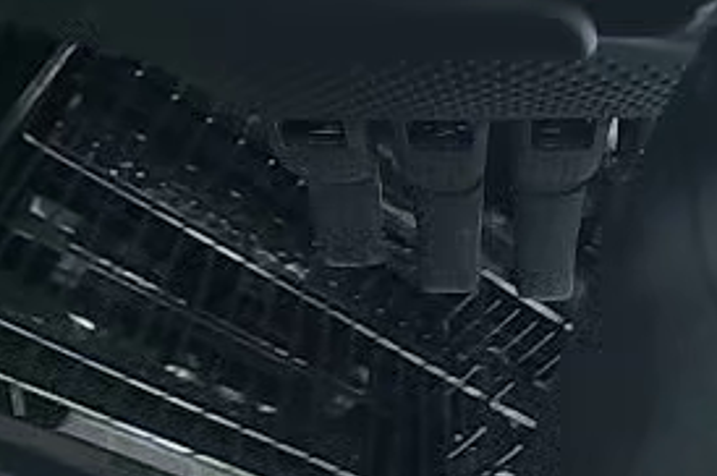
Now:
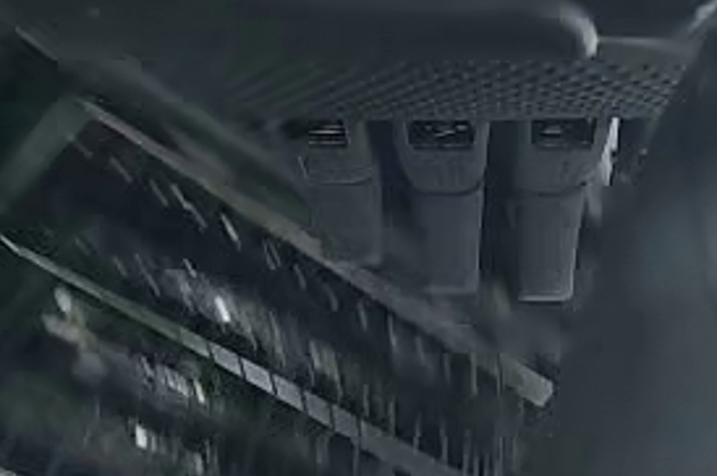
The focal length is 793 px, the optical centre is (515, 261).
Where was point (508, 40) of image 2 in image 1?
on the gripper
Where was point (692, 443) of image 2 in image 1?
on the gripper
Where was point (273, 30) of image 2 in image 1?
on the gripper
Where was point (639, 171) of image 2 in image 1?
on the gripper
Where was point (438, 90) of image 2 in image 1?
on the gripper
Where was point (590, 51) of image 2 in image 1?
on the gripper
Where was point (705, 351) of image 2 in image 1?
on the gripper
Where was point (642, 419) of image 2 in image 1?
on the gripper
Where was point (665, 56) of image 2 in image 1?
on the gripper
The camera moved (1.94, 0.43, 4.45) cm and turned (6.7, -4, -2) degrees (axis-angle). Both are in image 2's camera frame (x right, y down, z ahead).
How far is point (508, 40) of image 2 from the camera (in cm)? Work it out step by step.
In image 1: it moves with the camera, so can't triangulate
Depth by eye: about 6.8 cm
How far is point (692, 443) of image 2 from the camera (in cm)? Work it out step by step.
In image 1: it moves with the camera, so can't triangulate
Depth by eye: about 6.5 cm
